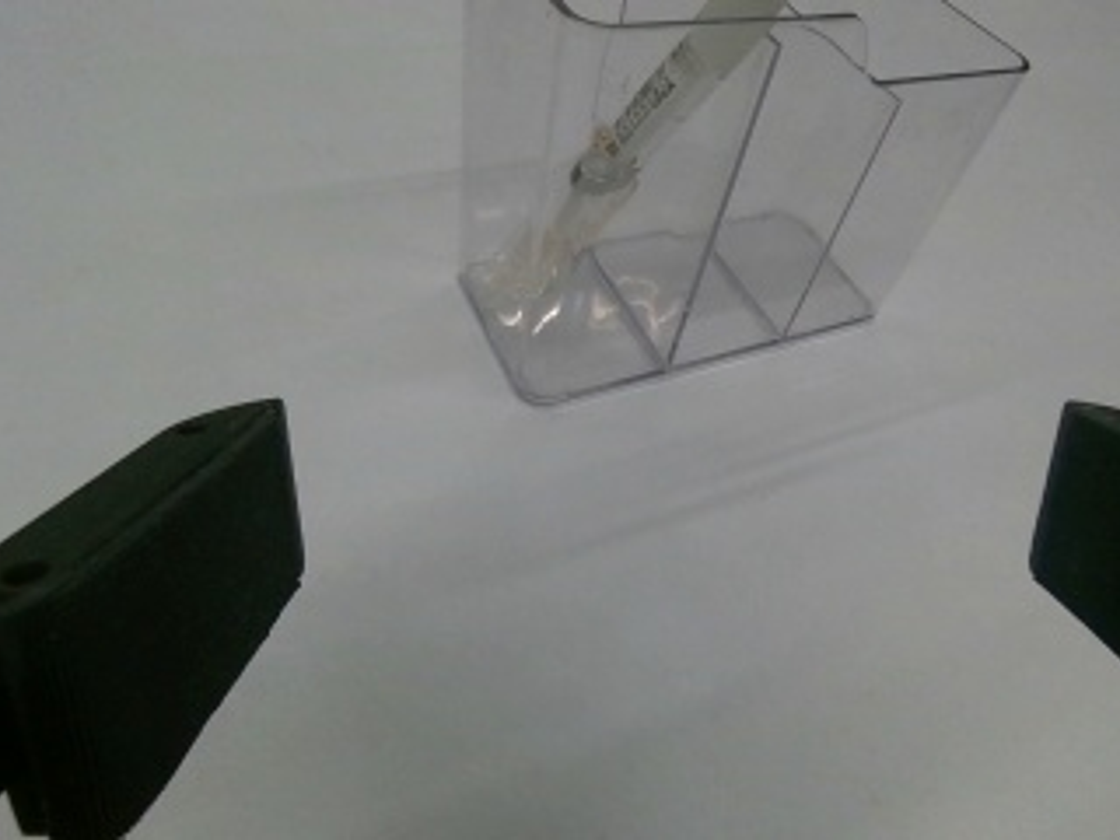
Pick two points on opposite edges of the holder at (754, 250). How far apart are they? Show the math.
Real size ≈ 12.9 cm
Edges: (463, 201), (943, 201)
Size in the image = 943 - 463 = 480 px
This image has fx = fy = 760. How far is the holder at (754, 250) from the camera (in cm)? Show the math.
Depth = focal length · real size / size in the image = 760 · 12.9 / 480 = 20.4 cm
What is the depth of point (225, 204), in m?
0.228
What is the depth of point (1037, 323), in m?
0.265
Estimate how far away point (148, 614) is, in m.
0.063
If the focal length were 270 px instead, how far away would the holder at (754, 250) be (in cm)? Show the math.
Depth = focal length · real size / size in the image = 270 · 12.9 / 480 = 7.3 cm
